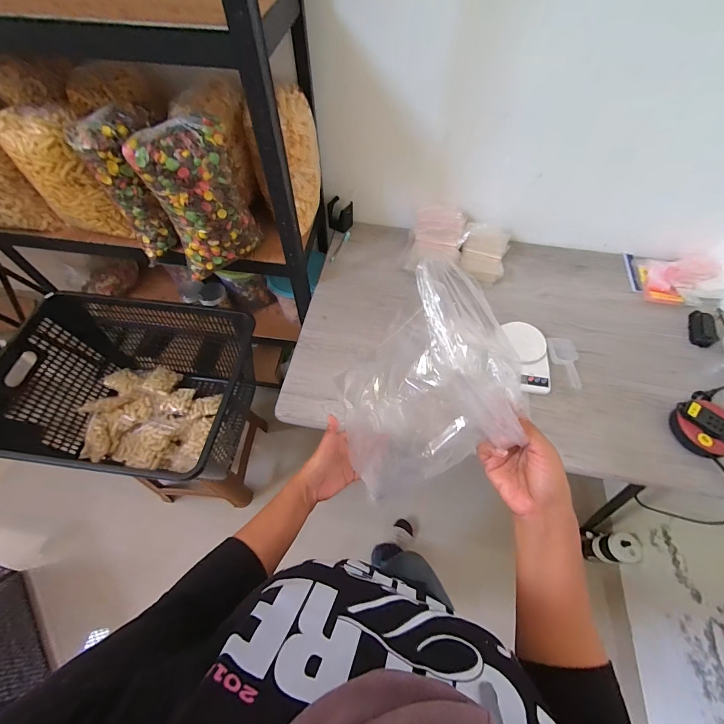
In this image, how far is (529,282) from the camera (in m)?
0.964

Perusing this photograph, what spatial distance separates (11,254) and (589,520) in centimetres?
208.7

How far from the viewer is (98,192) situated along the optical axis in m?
0.813

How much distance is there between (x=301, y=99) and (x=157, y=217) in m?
0.428

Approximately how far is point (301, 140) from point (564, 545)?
2.835ft

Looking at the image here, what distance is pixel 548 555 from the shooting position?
13.78 inches

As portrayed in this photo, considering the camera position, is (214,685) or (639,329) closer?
(214,685)

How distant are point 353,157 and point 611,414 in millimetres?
907

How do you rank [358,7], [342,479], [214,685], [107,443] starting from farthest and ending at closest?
[107,443], [358,7], [342,479], [214,685]

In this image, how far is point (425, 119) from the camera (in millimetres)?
858

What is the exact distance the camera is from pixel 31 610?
127.5cm

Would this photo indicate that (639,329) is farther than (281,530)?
Yes

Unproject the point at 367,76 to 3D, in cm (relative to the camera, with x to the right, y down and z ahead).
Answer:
(1.2, -67.8, 82.3)

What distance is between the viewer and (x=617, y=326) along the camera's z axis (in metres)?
0.855

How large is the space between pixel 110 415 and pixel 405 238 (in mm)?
996

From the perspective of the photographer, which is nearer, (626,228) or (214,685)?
(214,685)

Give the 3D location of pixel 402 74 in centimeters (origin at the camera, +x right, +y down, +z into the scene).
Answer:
(9.4, -67.3, 81.0)

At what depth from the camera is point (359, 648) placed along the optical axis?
246mm

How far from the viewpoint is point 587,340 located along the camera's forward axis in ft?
2.768

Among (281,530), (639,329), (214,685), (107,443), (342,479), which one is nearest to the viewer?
(214,685)

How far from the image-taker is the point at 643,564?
107.6 centimetres

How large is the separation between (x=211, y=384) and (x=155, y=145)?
69.4 cm

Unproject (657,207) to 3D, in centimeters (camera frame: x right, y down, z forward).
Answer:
(84.9, -44.3, 99.5)
